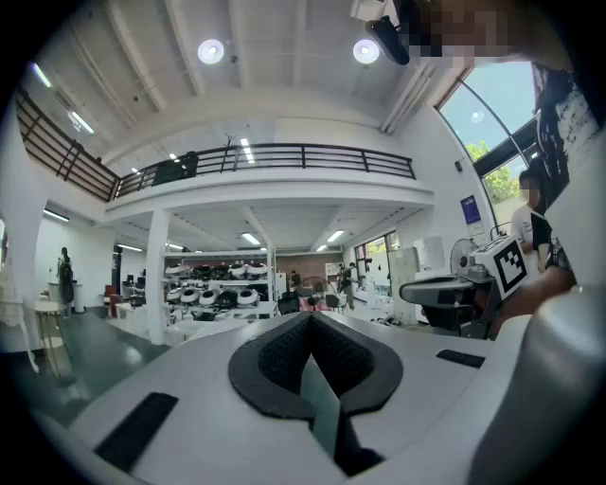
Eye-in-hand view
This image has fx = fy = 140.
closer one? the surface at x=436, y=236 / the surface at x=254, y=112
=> the surface at x=436, y=236
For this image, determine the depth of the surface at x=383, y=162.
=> roughly 2.83 m
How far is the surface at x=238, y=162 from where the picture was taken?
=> roughly 2.46 m
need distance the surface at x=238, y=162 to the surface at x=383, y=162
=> roughly 3.18 m
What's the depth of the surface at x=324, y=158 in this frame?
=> roughly 2.66 m
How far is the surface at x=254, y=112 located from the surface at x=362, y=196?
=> roughly 3.49 m
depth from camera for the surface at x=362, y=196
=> roughly 2.28 m
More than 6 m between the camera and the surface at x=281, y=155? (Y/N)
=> N
